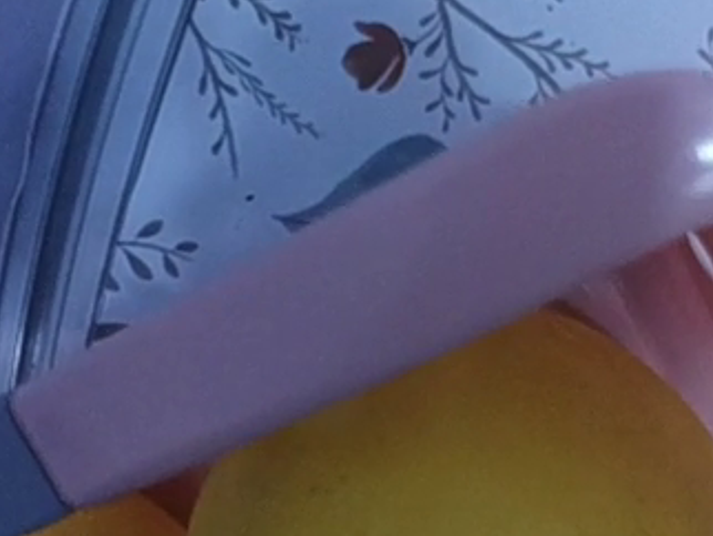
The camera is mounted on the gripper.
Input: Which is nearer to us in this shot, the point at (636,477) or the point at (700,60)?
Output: The point at (636,477)
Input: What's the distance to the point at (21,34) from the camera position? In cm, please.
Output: 17.8 centimetres
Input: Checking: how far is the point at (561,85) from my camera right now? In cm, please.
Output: 11.8 centimetres
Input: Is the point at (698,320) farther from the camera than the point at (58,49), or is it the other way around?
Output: The point at (58,49)
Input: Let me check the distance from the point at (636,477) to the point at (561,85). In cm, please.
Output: 7.0 centimetres
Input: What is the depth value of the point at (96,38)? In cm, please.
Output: 18.7 centimetres
